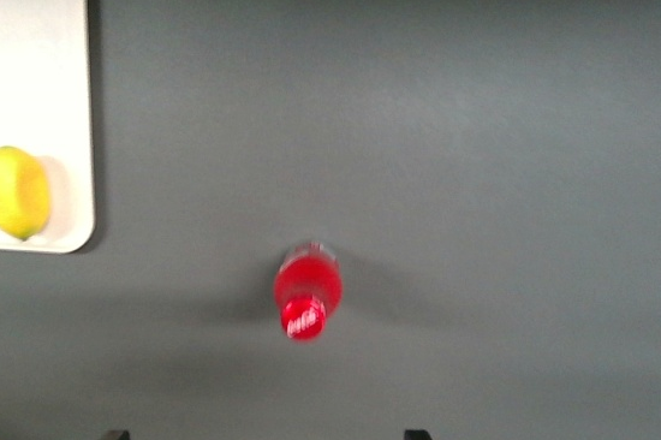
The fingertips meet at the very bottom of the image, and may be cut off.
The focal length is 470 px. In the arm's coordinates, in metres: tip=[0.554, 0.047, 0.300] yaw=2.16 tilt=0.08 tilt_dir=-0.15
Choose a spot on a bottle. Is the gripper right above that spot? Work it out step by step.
Bottle: pixel (308, 279)
Spot straight below the gripper: (287, 332)
Error right in the image: about 0.010 m
Error up in the image: about 0.021 m
Image right, in the arm's axes = (cos(yaw), sin(yaw)) = (cos(2.16), sin(2.16)) = (-0.556, 0.831)
Image up, in the arm's axes = (-sin(yaw), cos(yaw)) = (-0.831, -0.556)
Move = error right * image right + error up * image up = 0.010 * (-0.556, 0.831) + 0.021 * (-0.831, -0.556) = (-0.023, -0.003) m
Target = tip + move = (0.554, 0.047) + (-0.023, -0.003) = (0.531, 0.044) m
Distance to move = sqrt((-0.023)^2 + (-0.003)^2) = 0.023 m
Lined up (within 0.02 m)? 0.023 >= 0.02, so no
